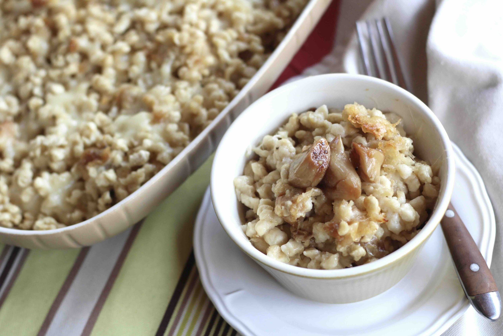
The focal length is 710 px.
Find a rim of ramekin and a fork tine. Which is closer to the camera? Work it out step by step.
Rim of ramekin: at (376, 263), depth ≈ 26.6 cm
Fork tine: at (395, 55), depth ≈ 38.0 cm
Compare the depths: 26.6 < 38.0
Closer to the camera: rim of ramekin
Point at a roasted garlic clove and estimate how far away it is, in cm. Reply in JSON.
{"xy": [341, 174], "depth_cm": 27.9}
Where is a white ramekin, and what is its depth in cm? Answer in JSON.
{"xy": [333, 97], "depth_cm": 32.3}
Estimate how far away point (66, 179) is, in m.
0.344
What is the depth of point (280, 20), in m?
0.389
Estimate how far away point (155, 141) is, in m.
0.346
